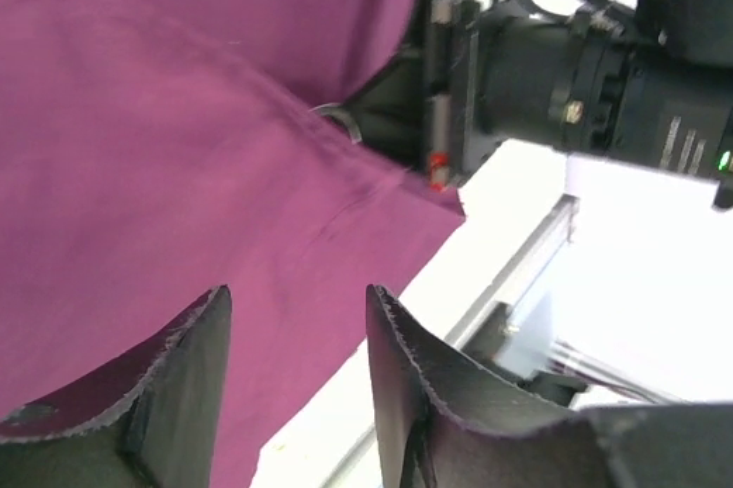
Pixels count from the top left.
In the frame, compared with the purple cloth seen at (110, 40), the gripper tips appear lower.
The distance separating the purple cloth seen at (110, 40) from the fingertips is 5.6 in.
